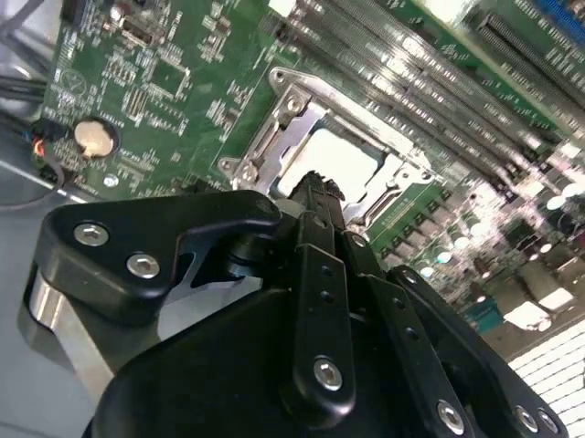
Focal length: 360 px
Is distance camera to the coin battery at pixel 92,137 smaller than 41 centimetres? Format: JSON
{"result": true}
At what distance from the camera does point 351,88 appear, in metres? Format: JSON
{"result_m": 0.171}
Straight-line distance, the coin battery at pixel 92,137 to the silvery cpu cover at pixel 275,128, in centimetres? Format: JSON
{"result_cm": 9.6}
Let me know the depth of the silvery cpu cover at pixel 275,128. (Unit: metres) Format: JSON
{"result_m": 0.181}
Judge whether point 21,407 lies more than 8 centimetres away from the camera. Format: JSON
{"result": true}
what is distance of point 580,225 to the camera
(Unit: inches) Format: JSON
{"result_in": 8.0}
